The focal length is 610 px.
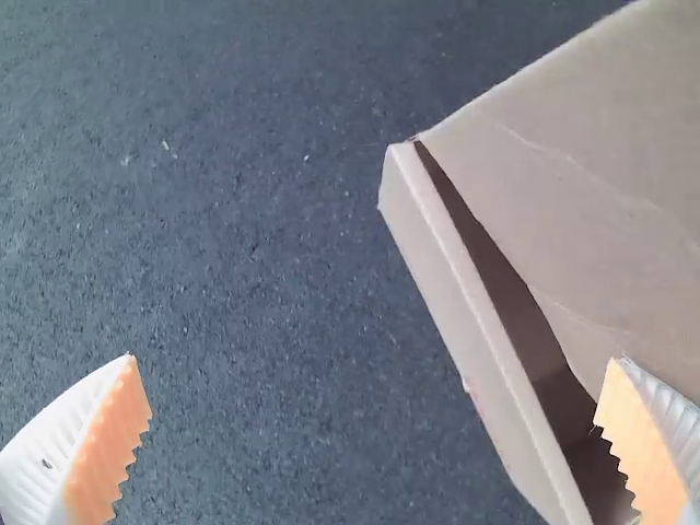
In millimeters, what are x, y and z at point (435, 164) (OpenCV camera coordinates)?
(15, -29, 158)

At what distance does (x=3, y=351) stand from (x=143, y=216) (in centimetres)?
9.8

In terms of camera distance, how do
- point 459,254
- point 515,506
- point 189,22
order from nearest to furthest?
point 459,254
point 515,506
point 189,22

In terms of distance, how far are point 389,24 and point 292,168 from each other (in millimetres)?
79

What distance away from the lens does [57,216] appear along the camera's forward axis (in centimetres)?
23.4

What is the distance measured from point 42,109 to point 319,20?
5.57 inches

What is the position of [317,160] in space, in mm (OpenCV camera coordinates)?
(-24, -46, 239)

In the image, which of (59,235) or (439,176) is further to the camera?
(59,235)

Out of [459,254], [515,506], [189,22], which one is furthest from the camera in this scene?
[189,22]

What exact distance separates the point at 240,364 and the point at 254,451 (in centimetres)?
3.5

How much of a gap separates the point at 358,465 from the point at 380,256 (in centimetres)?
8.3

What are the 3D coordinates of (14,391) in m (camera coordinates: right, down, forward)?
(-0.167, 0.054, 0.225)

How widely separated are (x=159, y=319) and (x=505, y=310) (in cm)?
14.5

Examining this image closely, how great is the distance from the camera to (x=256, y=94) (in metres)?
0.242

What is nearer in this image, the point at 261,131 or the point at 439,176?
the point at 439,176

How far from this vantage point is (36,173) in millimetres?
236

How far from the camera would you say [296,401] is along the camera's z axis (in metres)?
0.229

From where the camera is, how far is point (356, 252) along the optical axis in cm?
23.5

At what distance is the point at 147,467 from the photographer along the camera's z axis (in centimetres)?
22.4

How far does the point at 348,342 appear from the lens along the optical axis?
0.759 ft

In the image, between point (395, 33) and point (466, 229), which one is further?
point (395, 33)

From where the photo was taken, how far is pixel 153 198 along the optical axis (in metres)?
0.236

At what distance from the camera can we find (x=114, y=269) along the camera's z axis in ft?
0.761
